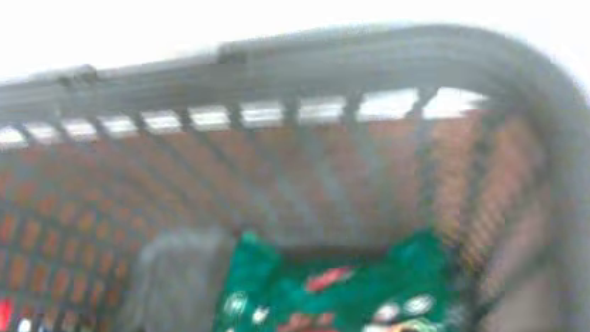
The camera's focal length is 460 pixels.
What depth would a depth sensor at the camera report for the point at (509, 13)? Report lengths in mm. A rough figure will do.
Around 372 mm
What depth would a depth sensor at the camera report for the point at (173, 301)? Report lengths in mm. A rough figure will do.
Around 483 mm
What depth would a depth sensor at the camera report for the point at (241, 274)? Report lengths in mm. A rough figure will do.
Around 427 mm
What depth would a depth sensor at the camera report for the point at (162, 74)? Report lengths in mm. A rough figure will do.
Around 275 mm
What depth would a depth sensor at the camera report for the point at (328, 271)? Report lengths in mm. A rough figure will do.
Around 400 mm
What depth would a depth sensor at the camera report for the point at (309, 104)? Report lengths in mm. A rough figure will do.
Around 259 mm
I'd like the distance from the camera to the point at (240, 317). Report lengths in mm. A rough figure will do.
Around 404 mm
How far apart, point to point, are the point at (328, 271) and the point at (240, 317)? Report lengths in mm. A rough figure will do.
Around 88 mm
